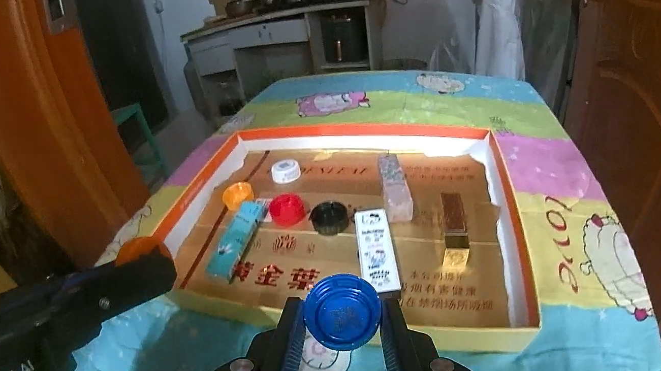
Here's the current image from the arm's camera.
### If the only one of the black cap at (328, 217) and the ribbed blue cap at (343, 316) left unmoved is the one nearest the lens, is the black cap at (328, 217) left unmoved?
no

### Suppose the robot is aiming for the black cap at (328, 217) but is positioned above the orange cap at (139, 247) by mistake. To fix this, should it move right or left?
right

### A graduated filter darkens the photo progressively toward its bottom edge. Which of the ribbed blue cap at (343, 316) or the orange cap at (139, 247) gets darkened more?
the ribbed blue cap

